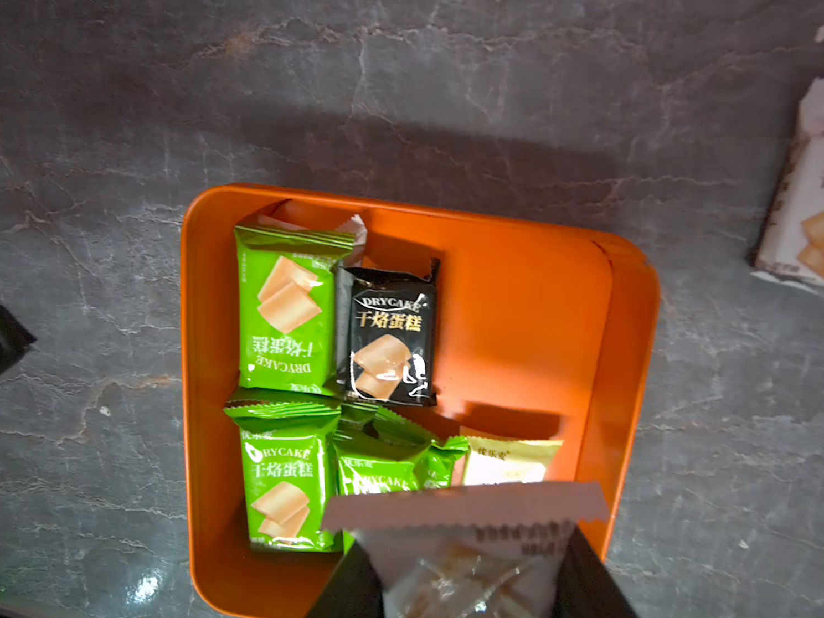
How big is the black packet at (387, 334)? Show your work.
True span ≈ 6.4 cm
Endpoints: (387, 403), (388, 270)
Span in the image = √((388 - 387)² + (403 - 270)²) = 133 px
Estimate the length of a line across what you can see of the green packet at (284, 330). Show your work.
True span ≈ 7.1 cm
Endpoints: (278, 388), (295, 231)
Span in the image = √((295 - 278)² + (388 - 231)²) = 158 px
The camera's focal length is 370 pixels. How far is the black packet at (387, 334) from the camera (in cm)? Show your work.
Depth = focal length · true span / span in the image = 370 · 6.4 / 133 = 17.8 cm
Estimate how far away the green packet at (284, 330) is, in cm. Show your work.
Depth = focal length · true span / span in the image = 370 · 7.1 / 158 = 16.6 cm
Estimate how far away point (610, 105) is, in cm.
18.1
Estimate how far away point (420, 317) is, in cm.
18.6
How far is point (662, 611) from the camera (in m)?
0.23
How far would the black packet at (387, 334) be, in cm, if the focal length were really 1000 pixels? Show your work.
Depth = focal length · true span / span in the image = 1000 · 6.4 / 133 = 48.1 cm
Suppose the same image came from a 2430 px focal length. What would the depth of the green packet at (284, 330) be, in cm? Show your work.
Depth = focal length · true span / span in the image = 2430 · 7.1 / 158 = 109.2 cm
